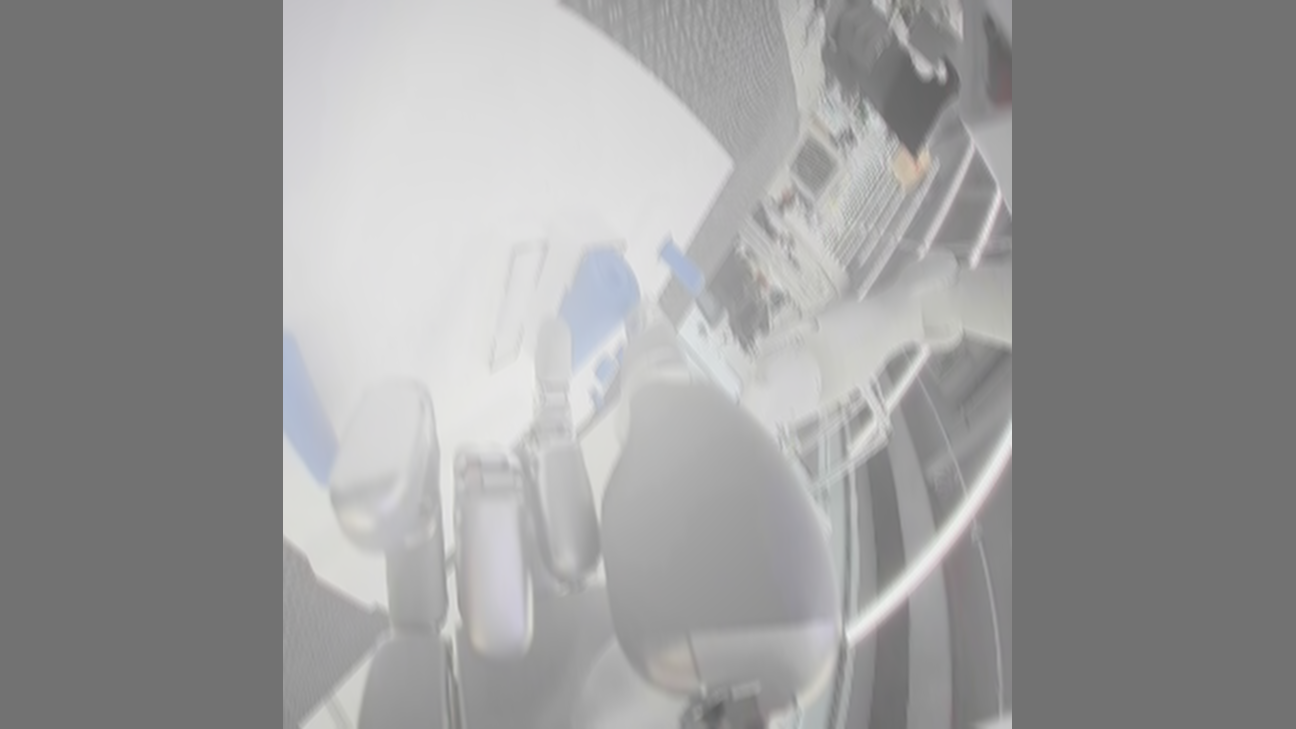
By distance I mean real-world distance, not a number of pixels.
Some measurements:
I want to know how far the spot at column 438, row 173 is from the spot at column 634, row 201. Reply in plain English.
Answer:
12.0 cm or so.
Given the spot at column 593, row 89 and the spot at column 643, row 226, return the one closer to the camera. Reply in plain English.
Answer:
Pretty sure it's the spot at column 593, row 89.
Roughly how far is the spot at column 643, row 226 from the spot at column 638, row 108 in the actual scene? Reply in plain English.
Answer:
About 7.8 cm, straight-line.
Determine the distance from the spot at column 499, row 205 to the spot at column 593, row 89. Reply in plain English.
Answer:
It comes to 5.1 cm.
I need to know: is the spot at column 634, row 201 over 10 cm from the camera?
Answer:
Yes.
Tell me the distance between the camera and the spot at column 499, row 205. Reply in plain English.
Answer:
Estimated at 8.9 cm.
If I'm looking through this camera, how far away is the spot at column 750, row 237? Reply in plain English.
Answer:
The spot at column 750, row 237 sits about 120.5 cm away.
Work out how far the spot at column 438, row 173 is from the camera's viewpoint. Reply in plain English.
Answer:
That's 6.3 cm.
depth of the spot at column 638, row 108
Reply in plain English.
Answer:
I'd say 12.1 cm.
